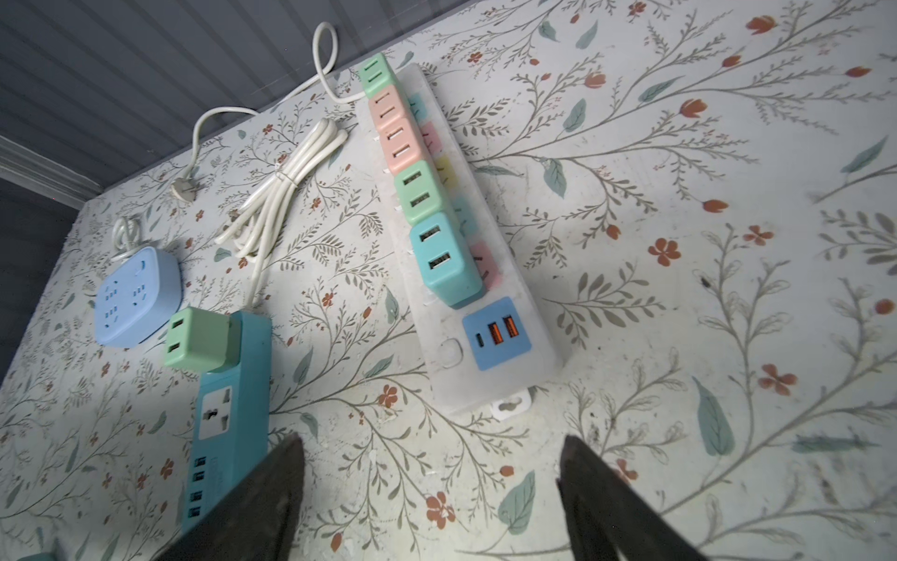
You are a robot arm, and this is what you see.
To stop the green plug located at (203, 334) from being pushed sideways into the white power strip, which side of the green plug should a stopper go on, left or right, as the camera sees it?
A) left B) right
B) right

Starting at the blue USB block located at (228, 450) in the picture, which direction, left or right, leads horizontally to the white power strip?
A) left B) right
B) right

Which side of the photo is the blue USB block located at (228, 450) not on, right or left?
A) left B) right
B) right

